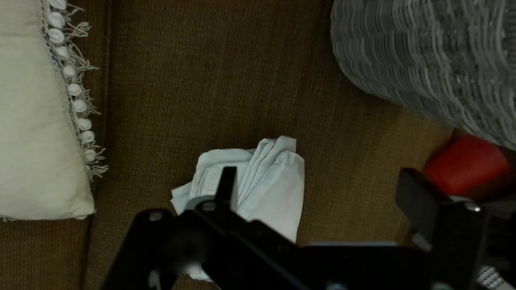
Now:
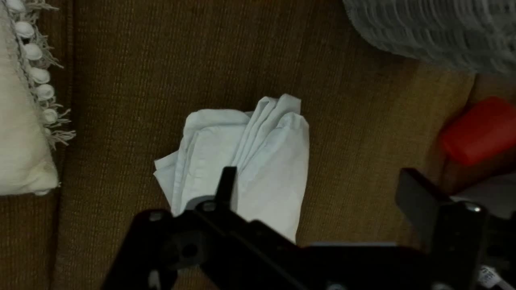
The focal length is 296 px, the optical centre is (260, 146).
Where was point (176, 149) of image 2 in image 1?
[190, 180]
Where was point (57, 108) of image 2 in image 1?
[95, 148]
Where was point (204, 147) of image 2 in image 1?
[213, 181]
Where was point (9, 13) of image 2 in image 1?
[64, 79]
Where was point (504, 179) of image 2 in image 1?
[489, 206]
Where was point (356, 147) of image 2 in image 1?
[348, 177]
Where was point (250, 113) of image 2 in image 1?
[252, 151]
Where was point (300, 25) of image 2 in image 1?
[296, 74]
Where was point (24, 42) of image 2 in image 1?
[73, 99]
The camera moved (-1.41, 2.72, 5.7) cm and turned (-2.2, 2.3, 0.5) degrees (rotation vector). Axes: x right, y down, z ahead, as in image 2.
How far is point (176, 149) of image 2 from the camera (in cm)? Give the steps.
In image 1: (190, 180)
Lens distortion: small
Without the rotation = (190, 180) rotated by (2.2, -2.3, -0.5) degrees = (178, 169)
Disparity in y = 169 - 149 = 20 px
Pixels from centre = 169 - 146 = 23 px
Depth = (focal length * move down - pixels from centre * move ahead) / disparity = (296 * 2.72 - 23 * 5.7) / 20 = (805.12 - 131.1) / 20 = 674.02 / 20 = 33.7 cm
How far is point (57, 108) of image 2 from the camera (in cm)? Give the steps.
In image 1: (95, 148)
Lens distortion: small
Without the rotation = (95, 148) rotated by (2.2, -2.3, -0.5) degrees = (79, 138)
Disparity in y = 138 - 108 = 30 px
Pixels from centre = 138 - 146 = -8 px
Depth = (focal length * move down - pixels from centre * move ahead) / disparity = (296 * 2.72 - (-8) * 5.7) / 30 = (805.12 - (-45.6)) / 30 = 850.72 / 30 = 28.4 cm
